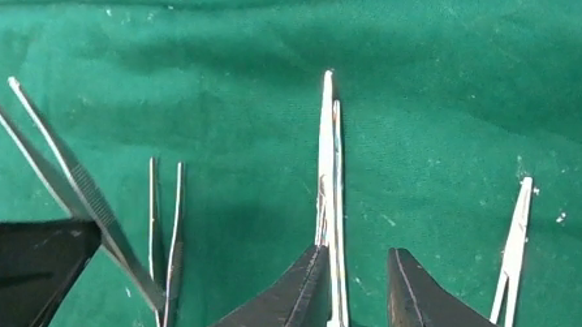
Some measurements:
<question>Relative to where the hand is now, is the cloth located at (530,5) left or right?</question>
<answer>right</answer>
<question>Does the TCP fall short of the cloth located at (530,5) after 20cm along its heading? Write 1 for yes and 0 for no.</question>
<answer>0</answer>
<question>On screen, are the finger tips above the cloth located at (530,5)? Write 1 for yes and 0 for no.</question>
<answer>0</answer>
